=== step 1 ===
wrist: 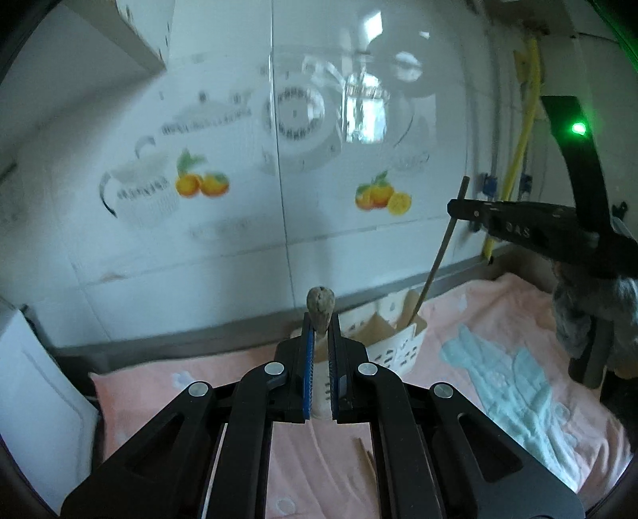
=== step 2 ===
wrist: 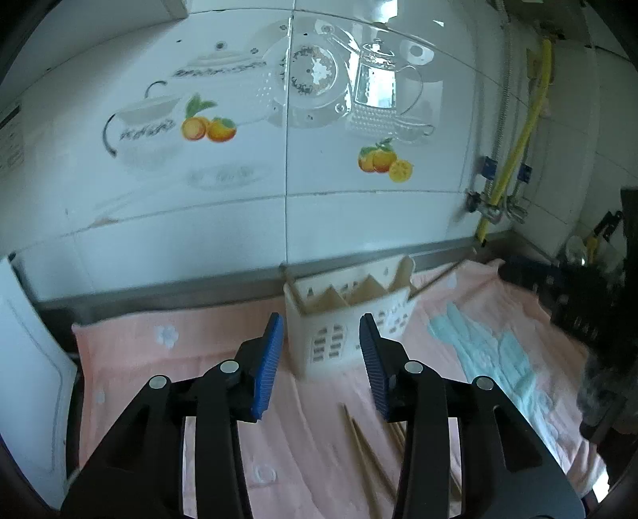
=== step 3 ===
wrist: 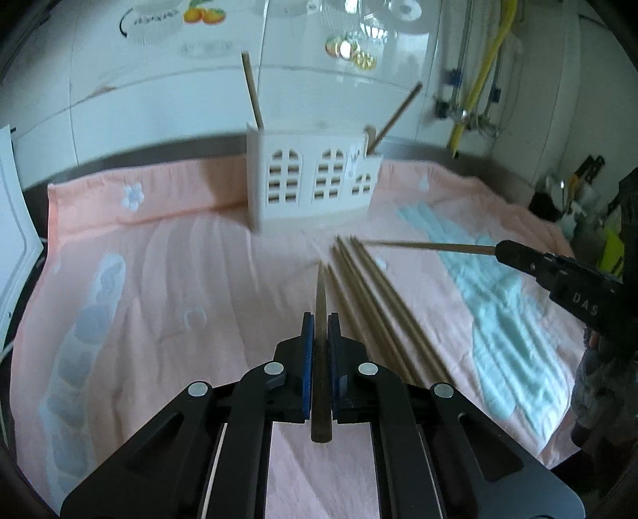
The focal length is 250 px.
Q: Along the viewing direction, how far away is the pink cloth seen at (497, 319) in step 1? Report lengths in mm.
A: 446 millimeters from the camera.
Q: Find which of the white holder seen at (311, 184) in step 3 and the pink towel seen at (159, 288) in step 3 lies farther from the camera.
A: It would be the white holder.
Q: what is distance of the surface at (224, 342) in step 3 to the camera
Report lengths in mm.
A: About 201 millimeters from the camera.
